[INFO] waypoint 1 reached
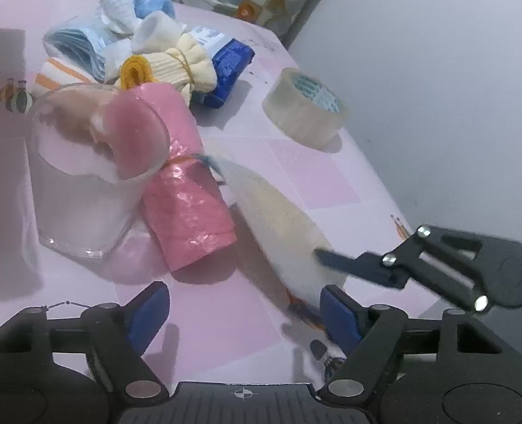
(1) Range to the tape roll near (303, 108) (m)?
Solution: 0.366 m
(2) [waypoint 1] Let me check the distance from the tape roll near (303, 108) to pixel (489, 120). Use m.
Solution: 0.593 m
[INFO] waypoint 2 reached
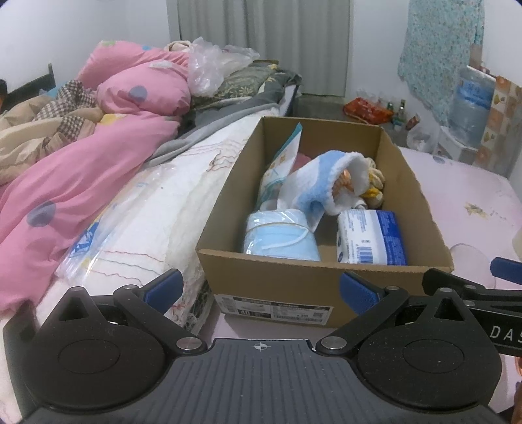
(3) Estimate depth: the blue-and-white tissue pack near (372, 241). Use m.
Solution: 0.249 m
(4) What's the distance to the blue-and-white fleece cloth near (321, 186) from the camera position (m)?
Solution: 0.290 m
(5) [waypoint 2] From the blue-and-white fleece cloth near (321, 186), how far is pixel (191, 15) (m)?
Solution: 3.144 m
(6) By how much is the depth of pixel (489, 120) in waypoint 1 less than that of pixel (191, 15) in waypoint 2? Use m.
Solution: 1.472 m
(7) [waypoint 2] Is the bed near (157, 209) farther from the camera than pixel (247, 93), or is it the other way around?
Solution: pixel (247, 93)
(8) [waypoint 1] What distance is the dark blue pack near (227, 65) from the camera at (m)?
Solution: 0.313 m
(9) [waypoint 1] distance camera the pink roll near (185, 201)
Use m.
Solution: 0.197 m
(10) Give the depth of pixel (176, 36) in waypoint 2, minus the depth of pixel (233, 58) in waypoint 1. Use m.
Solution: 1.930 m
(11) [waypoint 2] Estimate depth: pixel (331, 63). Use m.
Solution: 2.290 m
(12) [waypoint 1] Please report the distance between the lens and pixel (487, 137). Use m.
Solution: 0.679 m
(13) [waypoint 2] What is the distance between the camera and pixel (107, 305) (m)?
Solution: 0.077 m
